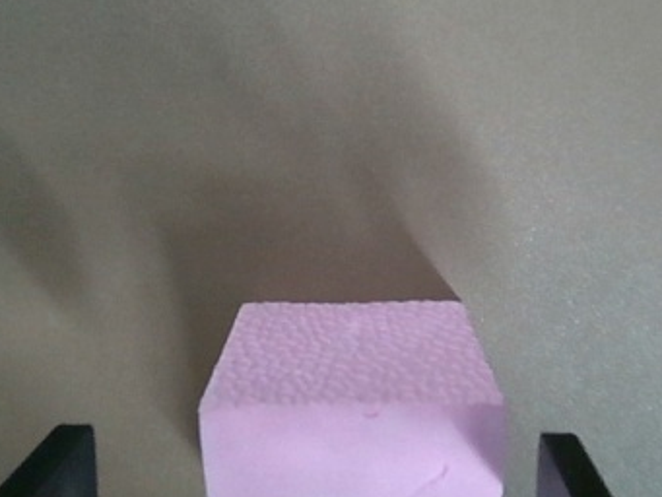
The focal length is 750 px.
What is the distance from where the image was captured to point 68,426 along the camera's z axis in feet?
0.503

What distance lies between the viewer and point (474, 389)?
15.2 centimetres

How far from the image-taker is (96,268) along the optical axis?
0.202 metres

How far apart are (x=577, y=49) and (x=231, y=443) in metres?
0.123

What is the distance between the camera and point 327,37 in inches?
7.23

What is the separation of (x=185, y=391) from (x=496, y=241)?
94mm

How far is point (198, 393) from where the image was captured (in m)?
0.212

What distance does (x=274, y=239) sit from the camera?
19.9 cm

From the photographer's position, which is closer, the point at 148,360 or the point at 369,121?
the point at 369,121

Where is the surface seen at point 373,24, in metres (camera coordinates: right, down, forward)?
(0.011, -0.056, 0.182)

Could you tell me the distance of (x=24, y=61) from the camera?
0.616ft

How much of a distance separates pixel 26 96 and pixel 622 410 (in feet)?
0.589

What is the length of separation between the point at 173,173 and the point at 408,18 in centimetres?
7.1

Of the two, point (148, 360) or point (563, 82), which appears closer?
point (563, 82)

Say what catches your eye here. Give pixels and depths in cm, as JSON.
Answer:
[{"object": "loose pink foam cube", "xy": [350, 470], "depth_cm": 15.2}]

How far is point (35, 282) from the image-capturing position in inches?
8.03

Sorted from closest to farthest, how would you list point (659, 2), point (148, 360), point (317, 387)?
1. point (317, 387)
2. point (659, 2)
3. point (148, 360)

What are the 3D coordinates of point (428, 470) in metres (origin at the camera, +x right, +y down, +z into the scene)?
(0.019, 0.044, 0.151)
